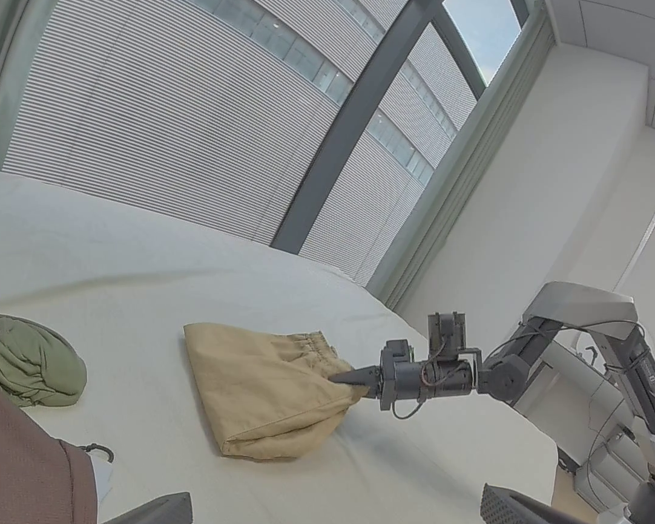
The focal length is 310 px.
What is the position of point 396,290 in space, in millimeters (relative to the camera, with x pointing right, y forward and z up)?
(487, 2178, -188)

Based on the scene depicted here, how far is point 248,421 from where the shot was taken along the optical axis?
31.9cm

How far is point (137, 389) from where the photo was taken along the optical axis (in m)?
0.319

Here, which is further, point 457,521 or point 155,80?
point 155,80

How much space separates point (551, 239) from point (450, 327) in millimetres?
1935

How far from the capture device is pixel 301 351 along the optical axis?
1.768 feet

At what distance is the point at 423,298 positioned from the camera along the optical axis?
2.275 metres

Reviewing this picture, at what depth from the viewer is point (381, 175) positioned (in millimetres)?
1883

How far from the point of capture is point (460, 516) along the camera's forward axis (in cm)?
35.3

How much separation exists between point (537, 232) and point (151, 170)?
2211 millimetres

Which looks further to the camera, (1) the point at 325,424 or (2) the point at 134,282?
(2) the point at 134,282

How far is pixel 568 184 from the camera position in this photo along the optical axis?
181.5 centimetres

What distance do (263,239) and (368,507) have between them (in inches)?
59.12

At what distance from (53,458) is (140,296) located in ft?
1.225

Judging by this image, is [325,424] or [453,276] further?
[453,276]

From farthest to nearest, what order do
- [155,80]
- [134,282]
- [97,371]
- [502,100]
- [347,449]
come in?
[502,100], [155,80], [134,282], [347,449], [97,371]

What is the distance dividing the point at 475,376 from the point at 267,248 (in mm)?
1177

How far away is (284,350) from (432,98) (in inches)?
76.22

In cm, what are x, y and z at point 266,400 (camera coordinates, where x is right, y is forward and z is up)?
(-7.8, 36.3, -17.1)

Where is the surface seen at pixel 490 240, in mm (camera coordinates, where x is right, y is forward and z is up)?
(1126, 2076, 187)

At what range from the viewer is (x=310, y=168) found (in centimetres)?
165.3

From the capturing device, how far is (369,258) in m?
2.111

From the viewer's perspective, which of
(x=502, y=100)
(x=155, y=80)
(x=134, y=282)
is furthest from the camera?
(x=502, y=100)
